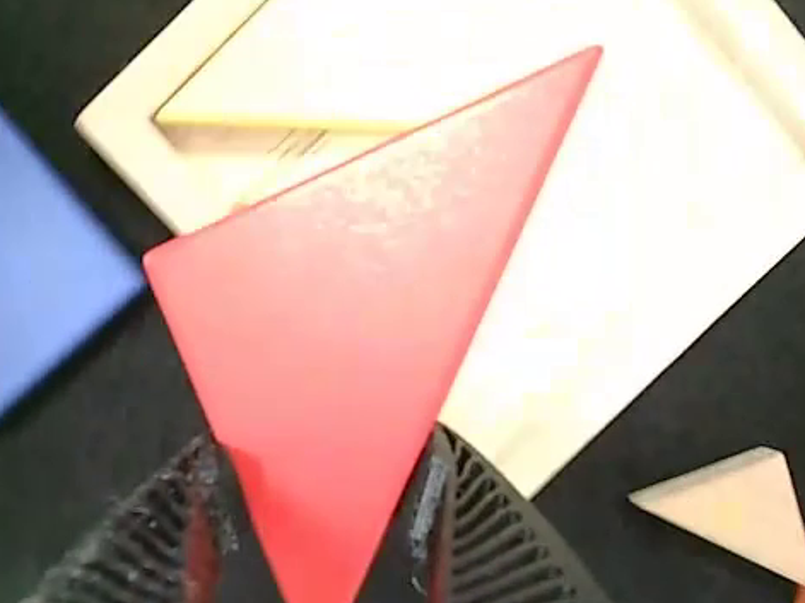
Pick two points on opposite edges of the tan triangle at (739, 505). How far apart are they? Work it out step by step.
Physical size ≈ 2.5 cm
Endpoints: (720, 547), (767, 448)
Size in the image = √((767 − 720)² + (547 − 448)²) = 110 px
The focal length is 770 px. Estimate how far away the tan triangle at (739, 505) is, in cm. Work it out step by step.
Distance from the camera = focal length × physical size ÷ size in the image = 770 × 2.5 ÷ 110 = 17.5 cm
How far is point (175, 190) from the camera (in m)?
0.163
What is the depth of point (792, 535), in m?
0.177
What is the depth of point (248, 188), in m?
0.165
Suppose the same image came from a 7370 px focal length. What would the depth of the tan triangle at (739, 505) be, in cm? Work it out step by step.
Distance from the camera = focal length × physical size ÷ size in the image = 7370 × 2.5 ÷ 110 = 167.5 cm
